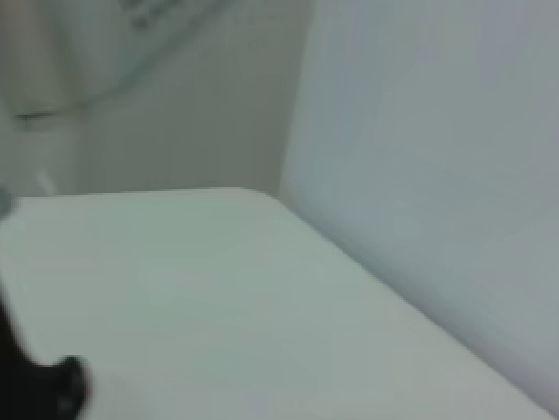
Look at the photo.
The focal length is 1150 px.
Operator: Please verify whether the lens is less than 40 centimeters from the surface at column 302, row 281.
Robot: no
Operator: Which of the surface at column 226, row 134 and the surface at column 487, row 105 is the camera farther from?
Robot: the surface at column 226, row 134
Operator: Please give distance of the surface at column 332, row 98 from the surface at column 350, row 319. In centimetres, please.
Robot: 18.1 centimeters
Operator: Check whether the distance from the camera to the surface at column 12, row 394 exceeds 68 centimeters.
Robot: no
Operator: What's the z-distance of the surface at column 332, row 98 from the camera, in centimetres?
Robot: 78.7 centimeters
Operator: Would the surface at column 350, row 319 be more than 40 centimeters from the camera in this shot?
Robot: yes
Operator: How far is the surface at column 214, row 283 from where the picture was taken, in centimetres?
Robot: 68.6 centimeters
